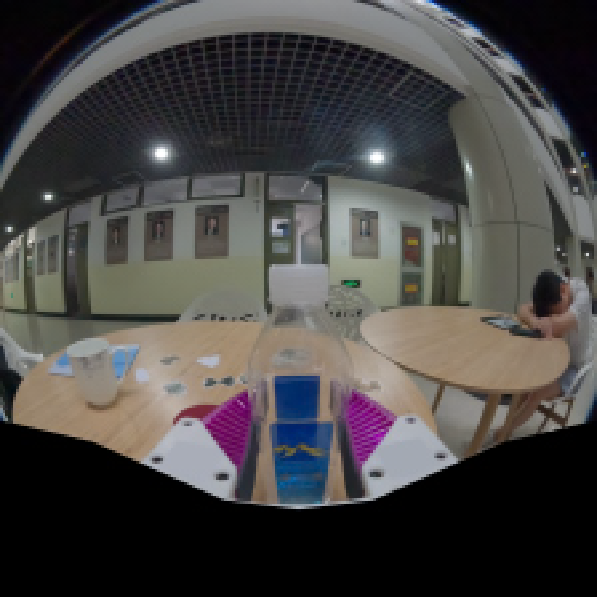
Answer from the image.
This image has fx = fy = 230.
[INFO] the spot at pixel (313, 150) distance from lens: 264 cm
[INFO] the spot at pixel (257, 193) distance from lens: 344 cm
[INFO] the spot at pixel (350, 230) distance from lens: 378 cm
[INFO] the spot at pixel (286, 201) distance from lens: 360 cm
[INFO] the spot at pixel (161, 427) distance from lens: 24 cm
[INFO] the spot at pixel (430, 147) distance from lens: 221 cm
